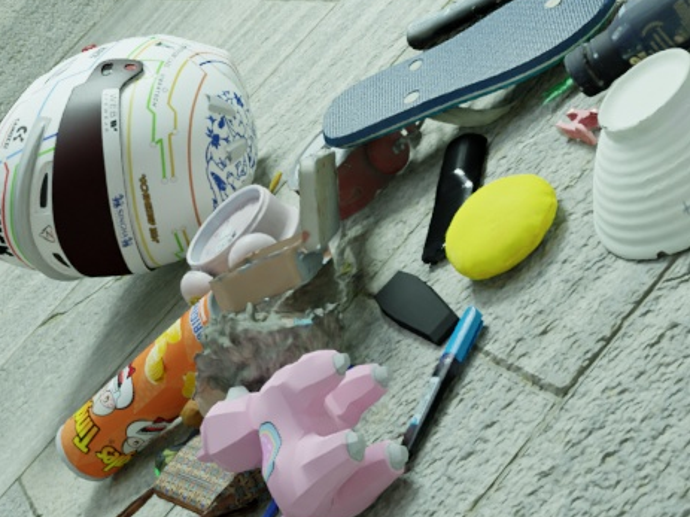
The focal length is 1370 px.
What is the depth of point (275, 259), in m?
1.07
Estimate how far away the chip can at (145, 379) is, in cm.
116.7
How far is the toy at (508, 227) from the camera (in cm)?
100.3
